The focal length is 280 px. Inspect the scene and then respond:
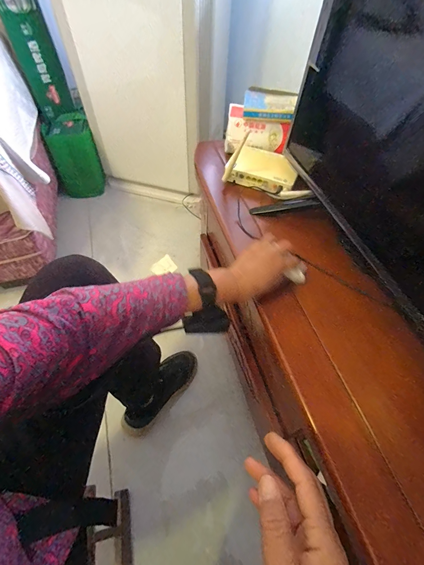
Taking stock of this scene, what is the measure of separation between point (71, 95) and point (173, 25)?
532 mm

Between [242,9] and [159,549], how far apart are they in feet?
5.228

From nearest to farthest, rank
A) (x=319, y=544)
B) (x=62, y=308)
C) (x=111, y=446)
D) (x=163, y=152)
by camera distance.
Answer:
1. (x=319, y=544)
2. (x=62, y=308)
3. (x=111, y=446)
4. (x=163, y=152)

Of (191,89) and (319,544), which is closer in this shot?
(319,544)

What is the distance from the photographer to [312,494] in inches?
8.28

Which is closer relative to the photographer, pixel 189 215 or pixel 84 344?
pixel 84 344

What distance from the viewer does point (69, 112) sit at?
1.171 m

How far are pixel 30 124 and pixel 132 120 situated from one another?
489 millimetres

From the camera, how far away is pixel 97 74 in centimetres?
118.6

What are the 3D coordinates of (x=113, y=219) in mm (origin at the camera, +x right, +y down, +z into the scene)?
(-451, -288, 1291)

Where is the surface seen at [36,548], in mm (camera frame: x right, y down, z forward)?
(-185, 281, 298)

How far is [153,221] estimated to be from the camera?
1.255 metres

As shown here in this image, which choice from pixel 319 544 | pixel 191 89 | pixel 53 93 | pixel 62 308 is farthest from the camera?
pixel 53 93

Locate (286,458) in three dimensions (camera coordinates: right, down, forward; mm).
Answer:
(63, 149, 238)

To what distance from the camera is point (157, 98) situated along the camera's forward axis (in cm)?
136.6

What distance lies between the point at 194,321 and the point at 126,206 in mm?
1068

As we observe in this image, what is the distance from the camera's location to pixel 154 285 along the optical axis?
0.371 metres

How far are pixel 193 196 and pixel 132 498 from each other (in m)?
1.110

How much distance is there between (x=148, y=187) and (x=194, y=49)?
633 mm

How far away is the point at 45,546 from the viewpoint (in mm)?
303

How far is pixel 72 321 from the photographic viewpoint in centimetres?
30.1

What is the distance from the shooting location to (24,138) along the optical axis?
3.220ft

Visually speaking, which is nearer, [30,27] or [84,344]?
[84,344]
